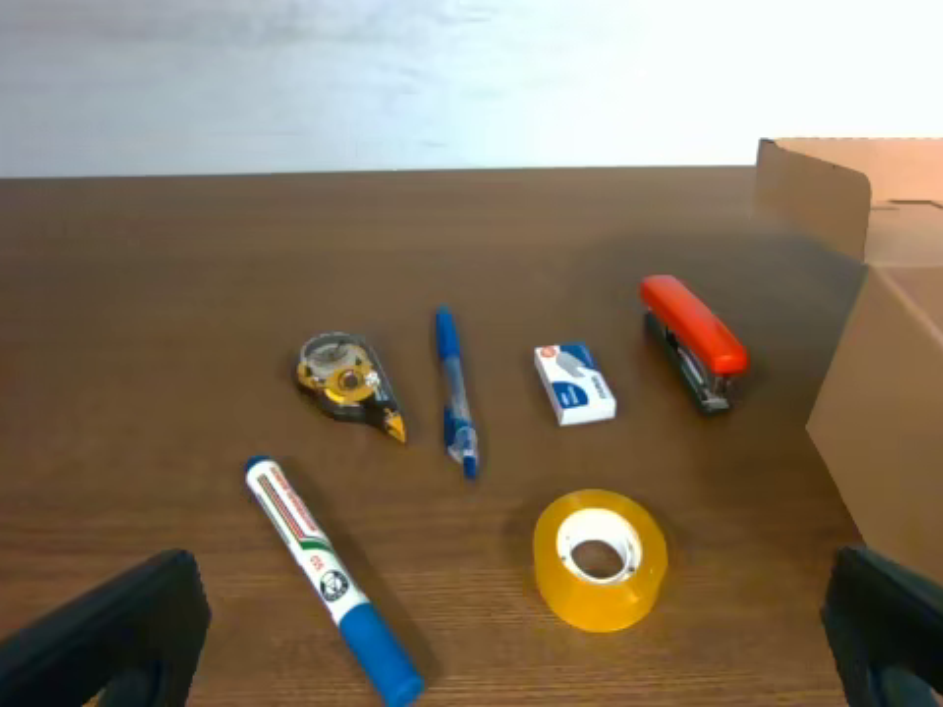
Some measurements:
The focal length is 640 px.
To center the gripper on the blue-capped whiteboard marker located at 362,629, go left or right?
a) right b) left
b)

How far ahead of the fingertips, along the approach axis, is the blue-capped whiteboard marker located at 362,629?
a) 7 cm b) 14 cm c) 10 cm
c)

